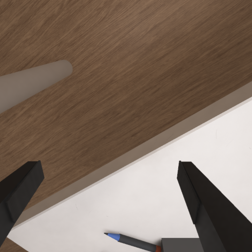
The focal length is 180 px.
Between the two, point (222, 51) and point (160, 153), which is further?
point (222, 51)

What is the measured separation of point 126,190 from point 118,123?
3.053ft

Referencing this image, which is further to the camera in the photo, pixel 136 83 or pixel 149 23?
pixel 136 83

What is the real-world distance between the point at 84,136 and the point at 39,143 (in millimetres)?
319

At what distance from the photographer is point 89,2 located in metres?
0.862

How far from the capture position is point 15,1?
868mm

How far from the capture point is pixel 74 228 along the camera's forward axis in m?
0.246

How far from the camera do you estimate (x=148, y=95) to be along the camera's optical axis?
1.055 m

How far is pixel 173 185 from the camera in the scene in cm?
20.8

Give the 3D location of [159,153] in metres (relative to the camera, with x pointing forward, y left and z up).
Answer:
(0.190, -0.035, -0.029)

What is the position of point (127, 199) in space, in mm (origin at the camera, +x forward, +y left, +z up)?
(220, -2, -91)

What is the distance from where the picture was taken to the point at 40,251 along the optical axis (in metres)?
0.270

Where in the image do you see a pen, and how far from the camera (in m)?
[135,242], 0.244 m

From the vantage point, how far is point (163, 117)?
1.114 m

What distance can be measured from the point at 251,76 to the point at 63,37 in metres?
1.047

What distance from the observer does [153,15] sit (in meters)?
0.880

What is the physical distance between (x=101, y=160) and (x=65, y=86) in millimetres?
561

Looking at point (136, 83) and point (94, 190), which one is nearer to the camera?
point (94, 190)
